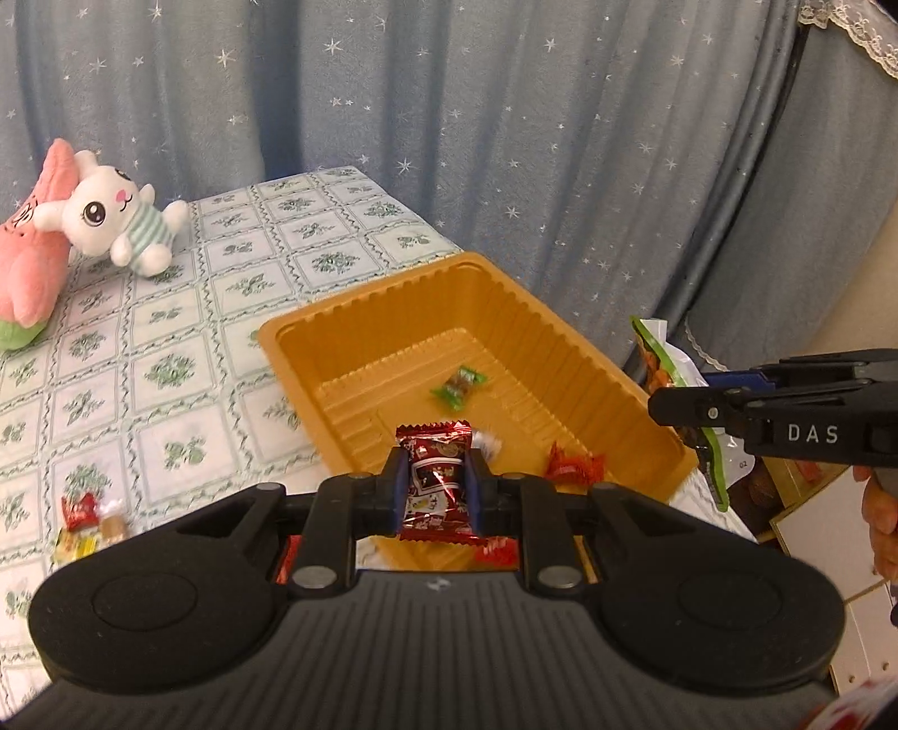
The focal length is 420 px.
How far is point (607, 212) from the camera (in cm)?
102.1
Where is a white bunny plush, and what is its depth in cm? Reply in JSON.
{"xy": [121, 219], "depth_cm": 35.6}
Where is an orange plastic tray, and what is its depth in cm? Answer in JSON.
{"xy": [589, 359], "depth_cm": 30.7}
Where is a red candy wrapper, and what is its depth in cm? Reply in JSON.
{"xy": [435, 477], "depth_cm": 14.6}
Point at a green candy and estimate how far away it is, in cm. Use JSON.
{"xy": [458, 386], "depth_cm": 33.8}
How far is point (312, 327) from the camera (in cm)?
31.3
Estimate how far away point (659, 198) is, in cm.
95.4
